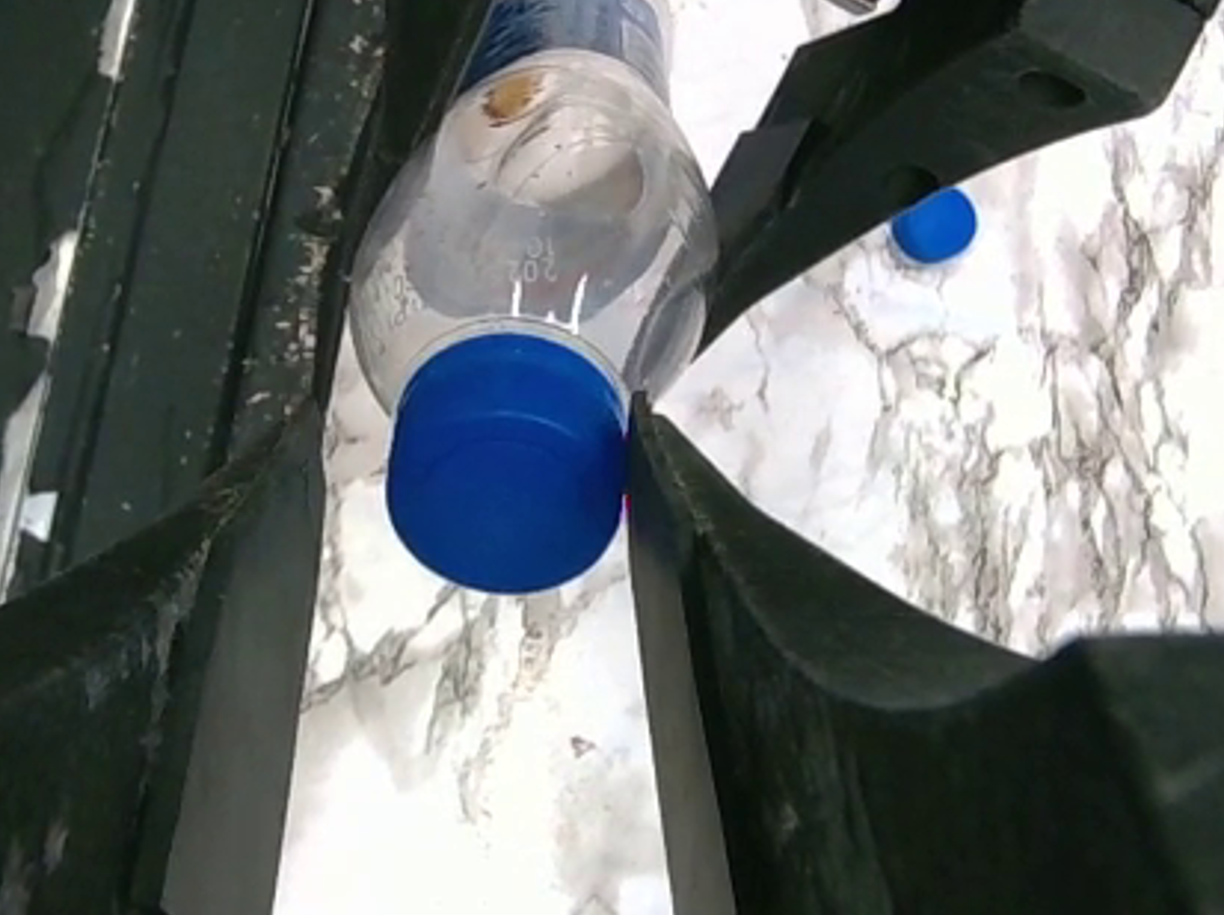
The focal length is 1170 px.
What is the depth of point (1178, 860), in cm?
3.2
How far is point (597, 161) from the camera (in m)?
0.181
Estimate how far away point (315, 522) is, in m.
0.142
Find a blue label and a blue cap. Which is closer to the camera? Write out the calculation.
Blue label: at (582, 7), depth ≈ 22.5 cm
Blue cap: at (508, 427), depth ≈ 13.8 cm
Compare the depths: 13.8 < 22.5
Closer to the camera: blue cap
